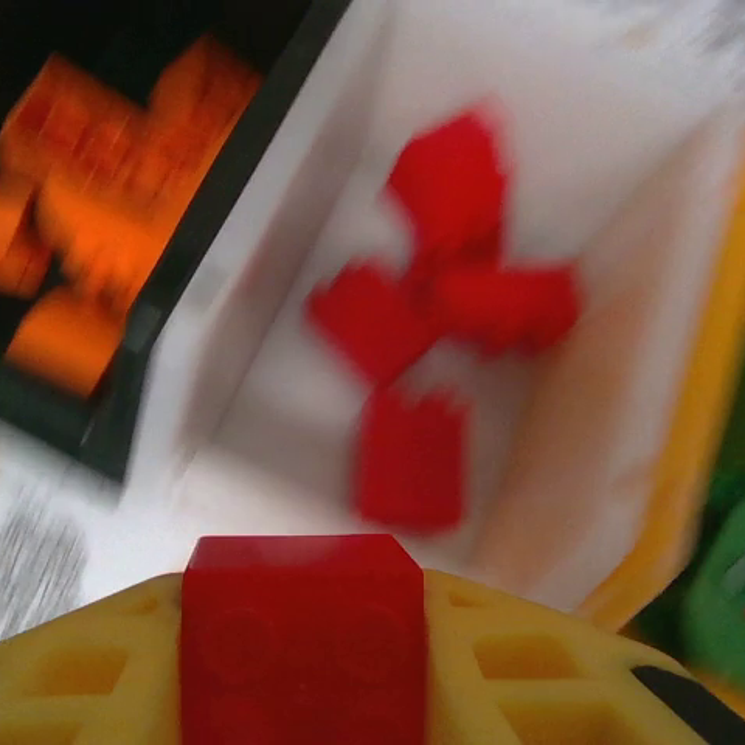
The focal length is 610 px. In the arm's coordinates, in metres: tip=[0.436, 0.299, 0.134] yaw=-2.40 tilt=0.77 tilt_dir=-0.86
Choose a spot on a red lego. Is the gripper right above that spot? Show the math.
Red lego: pixel (303, 615)
Where the gripper would land: (299, 603)
Offset right in the picture ≈ -0.001 m
Offset up in the picture ≈ -0.001 m
Picture right, in the arm's axes = (cos(yaw), sin(yaw)) = (cos(-2.40), sin(-2.40)) = (-0.737, -0.675)
Picture up, in the arm's axes = (-sin(yaw), cos(yaw)) = (0.675, -0.737)
Move = offset right * picture right + offset up * picture up = -0.001 * (-0.737, -0.675) + (-0.001) * (0.675, -0.737) = (0.000, 0.001) m
New position = tip + move = (0.436, 0.299) + (0.000, 0.001) = (0.436, 0.300) m
Length of the move = sqrt(0.000^2 + 0.001^2) = 0.001 m
Lined up (within 0.02 m)? 0.001 < 0.02, so yes
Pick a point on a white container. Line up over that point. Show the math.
White container: pixel (256, 387)
Where the gripper would land: (299, 603)
Offset right in the picture ≈ -0.009 m
Offset up in the picture ≈ 0.071 m
Picture right, in the arm's axes = (cos(yaw), sin(yaw)) = (cos(-2.40), sin(-2.40)) = (-0.737, -0.675)
Picture up, in the arm's axes = (-sin(yaw), cos(yaw)) = (0.675, -0.737)
Move = offset right * picture right + offset up * picture up = -0.009 * (-0.737, -0.675) + 0.071 * (0.675, -0.737) = (0.055, -0.046) m
New position = tip + move = (0.436, 0.299) + (0.055, -0.046) = (0.491, 0.253) m
Length of the move = sqrt(0.055^2 + (-0.046)^2) = 0.072 m
Lined up to begin with (within 0.02 m)? 0.072 >= 0.02, so no
